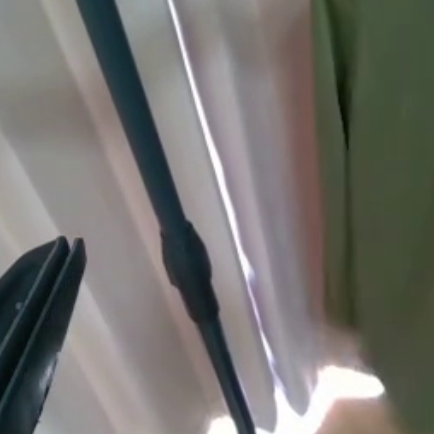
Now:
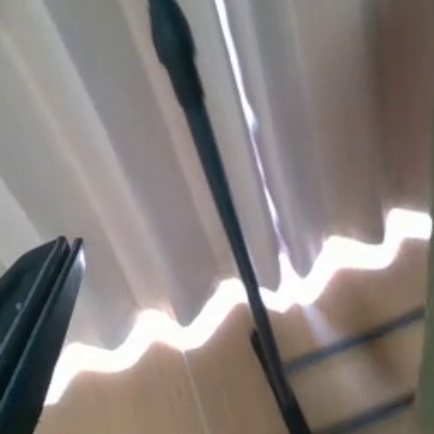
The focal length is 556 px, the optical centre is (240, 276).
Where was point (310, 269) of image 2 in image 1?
[307, 405]
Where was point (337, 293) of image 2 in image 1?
[336, 428]
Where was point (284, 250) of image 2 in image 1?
[280, 387]
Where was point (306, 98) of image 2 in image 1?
[305, 246]
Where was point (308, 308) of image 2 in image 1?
out of view
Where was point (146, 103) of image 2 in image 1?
[137, 260]
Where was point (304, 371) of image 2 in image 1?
out of view
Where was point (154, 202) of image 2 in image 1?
[144, 353]
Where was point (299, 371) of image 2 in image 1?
out of view
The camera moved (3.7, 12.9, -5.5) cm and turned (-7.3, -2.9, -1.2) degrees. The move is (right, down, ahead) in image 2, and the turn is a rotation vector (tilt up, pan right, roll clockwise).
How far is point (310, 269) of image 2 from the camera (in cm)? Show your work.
Match in image 1: (307, 405)
Lens distortion: small
Without the rotation = (307, 405) rotated by (7.3, 2.9, 1.2) degrees = (332, 334)
Disparity in y = 334 − 269 = 65 px
Pixels from centre = 334 − 276 = 58 px
Depth = (focal length × move down − pixels from centre × move ahead) / disparity = (556 × 12.9 − 58 × (-5.5)) / 65 = (7172.4 − (-319)) / 65 = 7491.4 / 65 = 115.3 cm
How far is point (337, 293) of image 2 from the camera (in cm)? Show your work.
Match in image 1: (336, 428)
Lens distortion: small
Without the rotation = (336, 428) rotated by (7.3, 2.9, 1.2) degrees = (360, 357)
Disparity in y = 357 − 293 = 64 px
Pixels from centre = 357 − 276 = 81 px
Depth = (focal length × move down − pixels from centre × move ahead) / disparity = (556 × 12.9 − 81 × (-5.5)) / 64 = (7172.4 − (-445.5)) / 64 = 7617.9 / 64 = 119.0 cm
